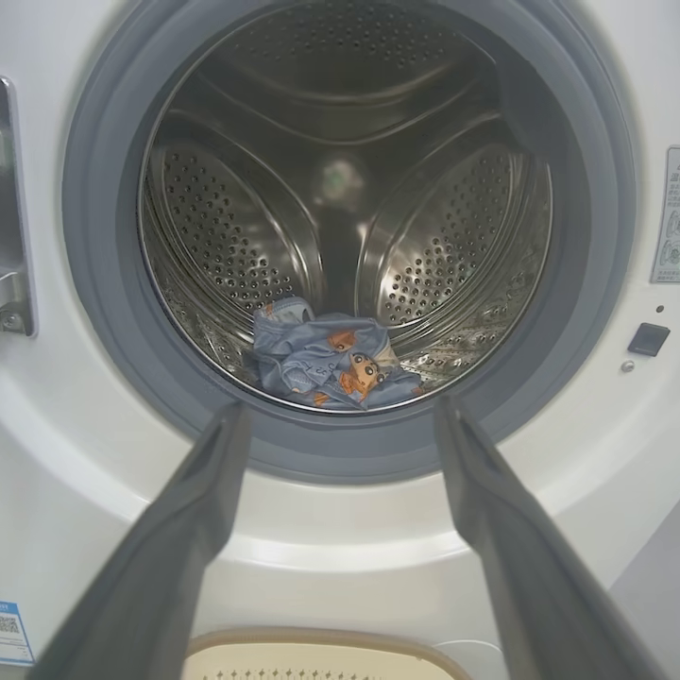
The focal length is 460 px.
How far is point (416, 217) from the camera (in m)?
0.602
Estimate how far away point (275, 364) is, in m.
0.424
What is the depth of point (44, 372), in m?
0.290
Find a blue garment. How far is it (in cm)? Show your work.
Pixel: (328, 360)
Edges: (254, 337), (420, 386)
Size in the image = √((420 - 254)² + (386 - 337)²) = 173 px
Physical size ≈ 16.7 cm
Distance = focal length · physical size / size in the image = 460 · 16.7 / 173 = 44.4 cm
